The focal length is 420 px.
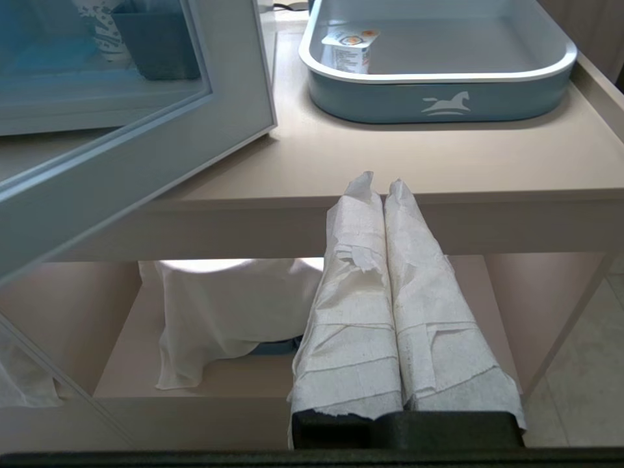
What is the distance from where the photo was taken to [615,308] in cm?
127.8

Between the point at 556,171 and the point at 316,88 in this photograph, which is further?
the point at 316,88

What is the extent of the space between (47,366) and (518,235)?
79.1cm

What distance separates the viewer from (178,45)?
0.480 meters

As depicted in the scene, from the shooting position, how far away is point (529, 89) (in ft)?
1.537

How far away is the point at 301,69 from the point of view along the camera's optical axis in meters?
0.628

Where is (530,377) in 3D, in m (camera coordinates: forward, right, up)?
(0.718, 0.388, -0.255)

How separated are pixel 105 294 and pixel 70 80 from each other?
0.488m

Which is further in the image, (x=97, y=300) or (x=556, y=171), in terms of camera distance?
(x=97, y=300)

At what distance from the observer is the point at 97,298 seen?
34.23 inches

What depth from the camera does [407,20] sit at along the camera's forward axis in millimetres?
732

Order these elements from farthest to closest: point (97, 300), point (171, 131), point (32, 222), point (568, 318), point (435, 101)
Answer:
1. point (97, 300)
2. point (568, 318)
3. point (435, 101)
4. point (171, 131)
5. point (32, 222)

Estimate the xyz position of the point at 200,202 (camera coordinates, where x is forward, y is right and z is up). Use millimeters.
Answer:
(444, -114, 33)

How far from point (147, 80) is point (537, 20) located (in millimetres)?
550

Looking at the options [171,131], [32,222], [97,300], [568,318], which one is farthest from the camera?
[97,300]

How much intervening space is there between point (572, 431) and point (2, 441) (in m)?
1.401

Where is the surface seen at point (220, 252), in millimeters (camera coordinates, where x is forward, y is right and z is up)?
(495, -105, -21)

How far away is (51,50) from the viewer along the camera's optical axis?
61.0cm

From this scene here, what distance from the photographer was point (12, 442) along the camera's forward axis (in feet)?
3.358

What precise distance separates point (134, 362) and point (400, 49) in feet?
2.575

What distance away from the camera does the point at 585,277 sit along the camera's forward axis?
53.1 cm

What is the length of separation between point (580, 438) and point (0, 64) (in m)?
1.418
